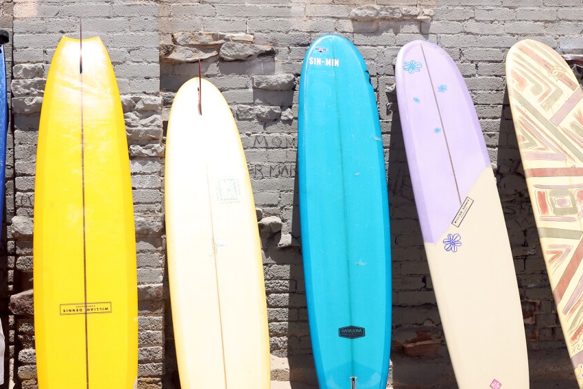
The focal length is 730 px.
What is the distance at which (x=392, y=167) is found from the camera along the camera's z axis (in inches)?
166

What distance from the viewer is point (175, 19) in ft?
13.2

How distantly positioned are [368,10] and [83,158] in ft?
6.16

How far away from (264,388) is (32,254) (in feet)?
4.28

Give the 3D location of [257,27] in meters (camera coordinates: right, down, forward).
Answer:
(-0.21, -0.93, 4.14)

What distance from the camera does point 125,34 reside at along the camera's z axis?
3.77m

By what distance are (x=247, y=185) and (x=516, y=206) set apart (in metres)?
1.64

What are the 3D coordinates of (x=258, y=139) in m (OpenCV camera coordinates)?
(-0.20, -0.30, 4.07)

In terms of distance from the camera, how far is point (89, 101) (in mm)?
3525

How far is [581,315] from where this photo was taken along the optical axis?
3.86 m

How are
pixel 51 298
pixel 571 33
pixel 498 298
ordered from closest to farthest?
pixel 51 298, pixel 498 298, pixel 571 33

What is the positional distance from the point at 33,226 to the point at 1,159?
1.41ft

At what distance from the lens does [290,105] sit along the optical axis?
163 inches

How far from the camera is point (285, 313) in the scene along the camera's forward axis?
13.2 ft

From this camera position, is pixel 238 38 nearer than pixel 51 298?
No

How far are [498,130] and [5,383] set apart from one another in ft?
10.1

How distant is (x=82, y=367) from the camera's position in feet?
10.00

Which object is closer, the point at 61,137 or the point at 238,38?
the point at 61,137

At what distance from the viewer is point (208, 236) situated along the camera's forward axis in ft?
11.5

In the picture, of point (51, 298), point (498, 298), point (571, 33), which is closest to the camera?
point (51, 298)

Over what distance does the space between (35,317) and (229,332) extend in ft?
2.93

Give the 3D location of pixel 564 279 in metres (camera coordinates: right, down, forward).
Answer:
(1.33, 0.43, 3.91)

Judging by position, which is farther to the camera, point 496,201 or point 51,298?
point 496,201
